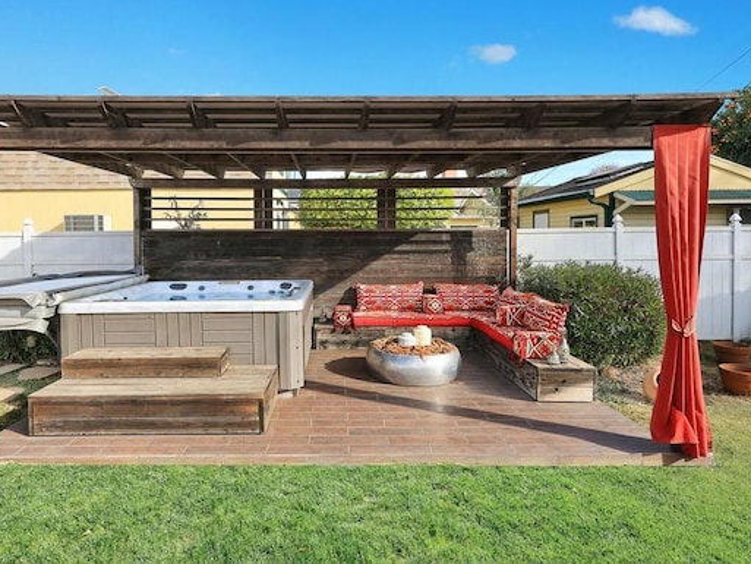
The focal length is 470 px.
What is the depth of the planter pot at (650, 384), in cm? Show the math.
Edges: (655, 366), (650, 402)
Real size ≈ 38.3 cm
Size in pixels = sqrt((655 - 650)^2 + (402 - 366)^2) = 36 px
Depth = focal length * real size / size in pixels = 470 * 38.3 / 36 = 500.0 cm
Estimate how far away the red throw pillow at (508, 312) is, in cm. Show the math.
Edges: (495, 309), (525, 309)
Real size ≈ 37.1 cm
Size in pixels = 525 - 495 = 30 px
Depth = focal length * real size / size in pixels = 470 * 37.1 / 30 = 581.2 cm
